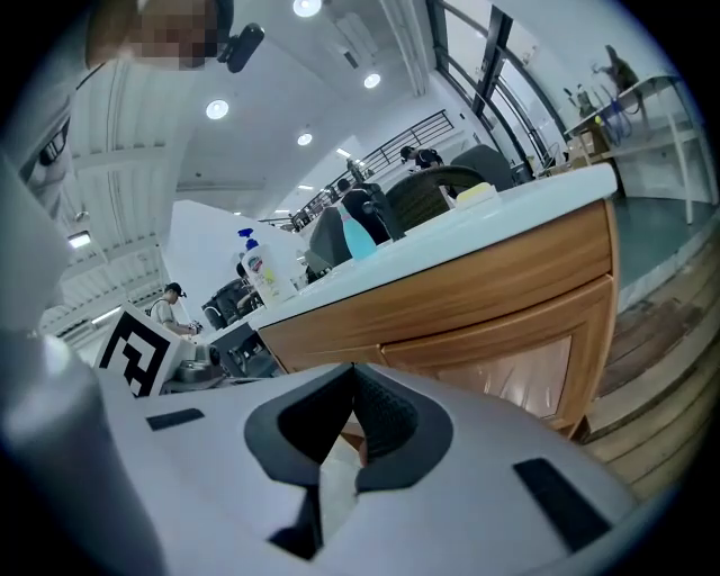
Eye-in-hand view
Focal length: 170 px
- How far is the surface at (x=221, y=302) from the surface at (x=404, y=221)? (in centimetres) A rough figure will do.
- ~278 cm
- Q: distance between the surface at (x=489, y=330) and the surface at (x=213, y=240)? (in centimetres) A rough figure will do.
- ~437 cm
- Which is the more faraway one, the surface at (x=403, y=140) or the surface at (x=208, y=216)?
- the surface at (x=403, y=140)
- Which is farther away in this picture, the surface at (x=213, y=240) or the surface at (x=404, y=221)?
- the surface at (x=213, y=240)
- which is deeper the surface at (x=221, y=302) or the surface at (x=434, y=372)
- the surface at (x=221, y=302)
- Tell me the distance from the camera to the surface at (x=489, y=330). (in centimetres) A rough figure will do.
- ~14 cm
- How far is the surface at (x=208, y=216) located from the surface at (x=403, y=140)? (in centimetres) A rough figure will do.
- ~618 cm
